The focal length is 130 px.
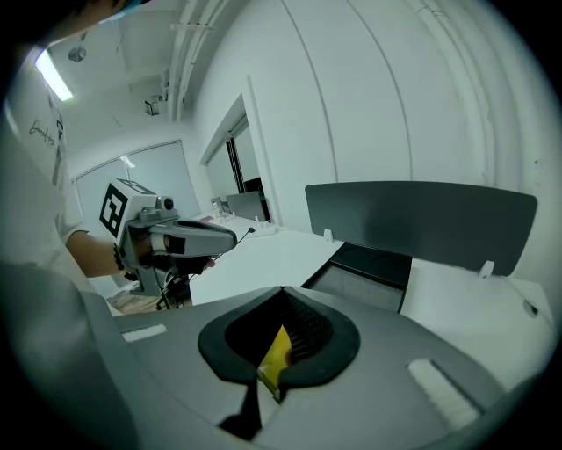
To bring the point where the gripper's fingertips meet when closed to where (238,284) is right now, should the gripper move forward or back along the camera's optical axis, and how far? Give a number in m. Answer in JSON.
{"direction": "forward", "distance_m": 0.334}

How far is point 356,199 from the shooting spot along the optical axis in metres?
0.411

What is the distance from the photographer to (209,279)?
0.488 metres

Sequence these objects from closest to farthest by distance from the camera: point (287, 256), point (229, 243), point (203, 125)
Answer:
point (229, 243) → point (287, 256) → point (203, 125)

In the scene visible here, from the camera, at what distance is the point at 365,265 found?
0.288 m

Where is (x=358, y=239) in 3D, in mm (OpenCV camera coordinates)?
(292, 65, 464)

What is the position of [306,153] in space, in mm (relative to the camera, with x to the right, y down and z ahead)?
(120, -349, 619)

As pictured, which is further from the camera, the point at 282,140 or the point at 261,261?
the point at 282,140

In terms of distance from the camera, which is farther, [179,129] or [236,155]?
[179,129]

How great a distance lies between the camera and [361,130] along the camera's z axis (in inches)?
15.70

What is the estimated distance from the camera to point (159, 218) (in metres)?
0.148

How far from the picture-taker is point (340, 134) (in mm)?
465

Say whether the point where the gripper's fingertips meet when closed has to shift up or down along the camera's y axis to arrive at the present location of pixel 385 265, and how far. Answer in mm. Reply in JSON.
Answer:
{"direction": "down", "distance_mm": 52}

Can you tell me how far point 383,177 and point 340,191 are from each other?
0.605 feet

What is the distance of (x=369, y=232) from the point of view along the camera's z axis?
0.419m

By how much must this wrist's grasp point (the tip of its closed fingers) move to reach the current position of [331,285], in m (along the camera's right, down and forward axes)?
(0.123, 0.095, 0.179)

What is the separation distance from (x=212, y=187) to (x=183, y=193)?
588mm

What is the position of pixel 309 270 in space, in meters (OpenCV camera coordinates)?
(0.093, 0.163, 0.434)

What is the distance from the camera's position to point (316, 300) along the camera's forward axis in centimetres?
8.6

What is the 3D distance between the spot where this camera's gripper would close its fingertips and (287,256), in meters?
0.448

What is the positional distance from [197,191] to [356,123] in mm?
2864

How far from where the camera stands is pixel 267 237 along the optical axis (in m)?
0.757

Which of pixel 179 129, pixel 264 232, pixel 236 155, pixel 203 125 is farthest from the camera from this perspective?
pixel 179 129

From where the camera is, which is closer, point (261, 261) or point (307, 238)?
point (261, 261)

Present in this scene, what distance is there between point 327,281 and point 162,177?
3.101m

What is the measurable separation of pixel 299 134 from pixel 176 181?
2693mm

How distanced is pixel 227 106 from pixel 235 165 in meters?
0.694
